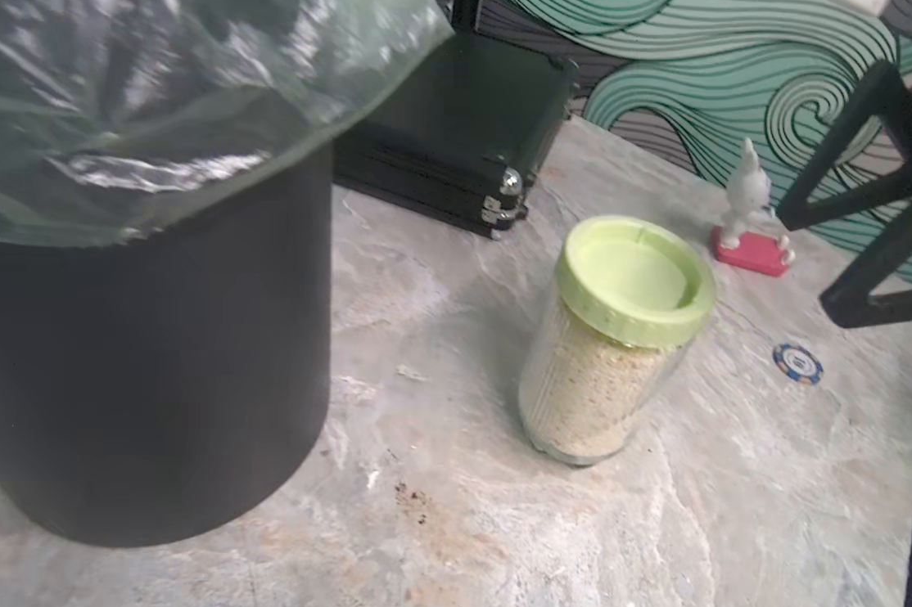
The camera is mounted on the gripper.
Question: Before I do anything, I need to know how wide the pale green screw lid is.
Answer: 3.0 in

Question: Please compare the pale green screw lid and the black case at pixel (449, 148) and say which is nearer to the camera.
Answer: the pale green screw lid

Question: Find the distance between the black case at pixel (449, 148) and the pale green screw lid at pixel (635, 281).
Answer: 10.1 in

